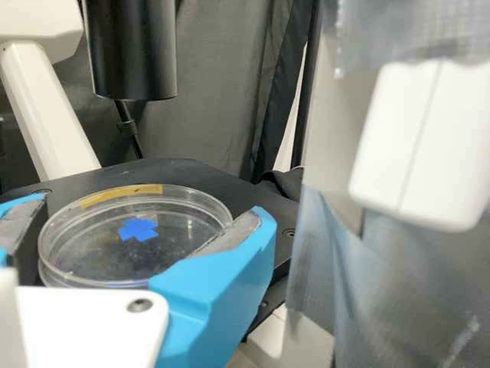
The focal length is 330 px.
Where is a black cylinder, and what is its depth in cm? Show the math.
Location: (130, 32)
Edge pixels: (89, 50), (175, 48)
Apparent size = sqrt((175 - 89)**2 + (50 - 48)**2) = 86 px
True size ~ 4.3 cm
Depth = focal length * true size / apparent size = 330 * 4.3 / 86 = 16.5 cm
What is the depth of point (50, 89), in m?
0.295
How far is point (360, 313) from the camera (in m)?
0.088
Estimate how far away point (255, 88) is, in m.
0.907
